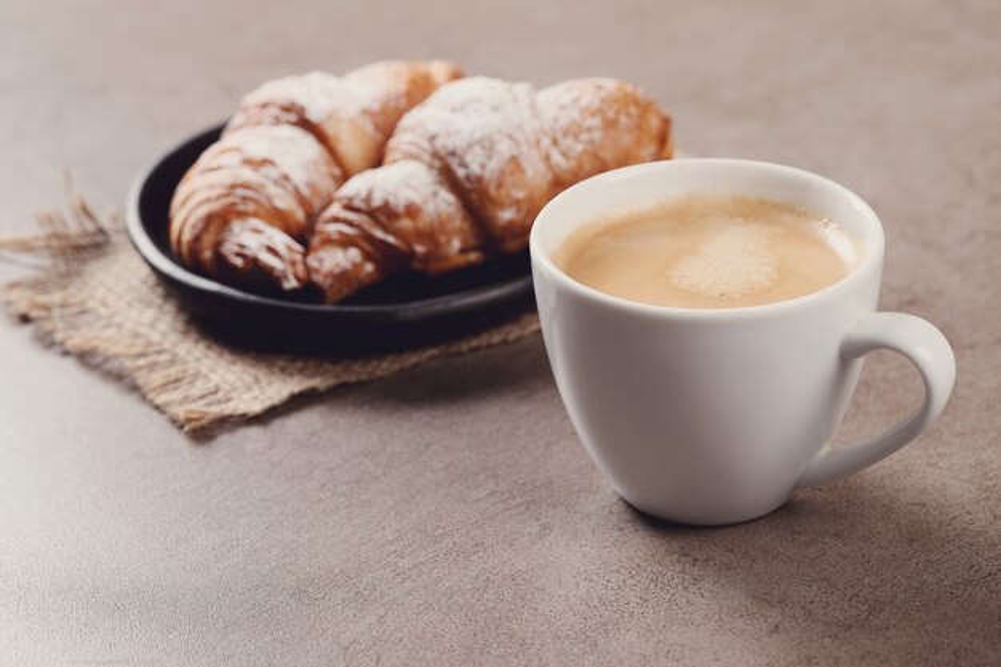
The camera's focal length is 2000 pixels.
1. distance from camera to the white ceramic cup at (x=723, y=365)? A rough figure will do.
approx. 48cm
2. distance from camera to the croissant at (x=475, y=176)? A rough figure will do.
approx. 63cm
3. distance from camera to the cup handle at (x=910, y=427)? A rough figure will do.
approx. 49cm
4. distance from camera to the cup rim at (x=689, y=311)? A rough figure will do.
approx. 47cm
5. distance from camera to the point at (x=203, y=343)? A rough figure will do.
approx. 62cm
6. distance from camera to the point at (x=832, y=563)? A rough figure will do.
approx. 50cm
